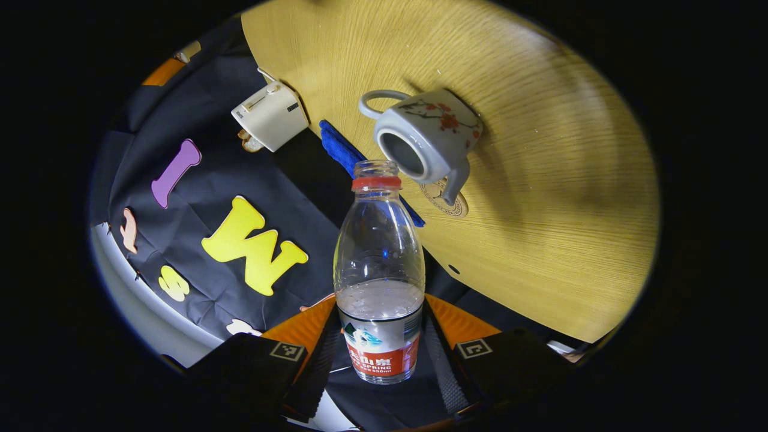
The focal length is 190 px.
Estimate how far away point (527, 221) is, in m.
0.19
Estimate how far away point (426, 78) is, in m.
0.14
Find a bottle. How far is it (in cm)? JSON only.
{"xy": [380, 255], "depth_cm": 9.2}
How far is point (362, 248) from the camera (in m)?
0.09
